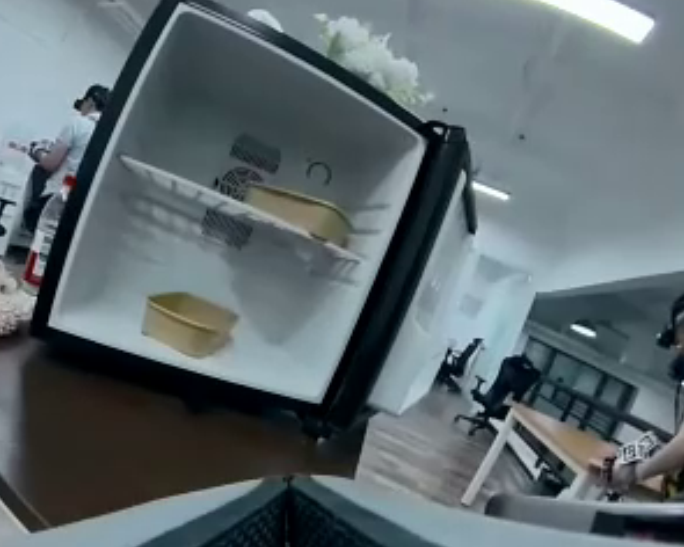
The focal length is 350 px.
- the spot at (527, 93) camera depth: 321.2 centimetres
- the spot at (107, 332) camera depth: 37.1 centimetres
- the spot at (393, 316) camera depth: 47.5 centimetres
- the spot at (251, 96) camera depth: 52.4 centimetres
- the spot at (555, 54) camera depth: 261.1 centimetres
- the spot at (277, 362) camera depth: 56.8 centimetres
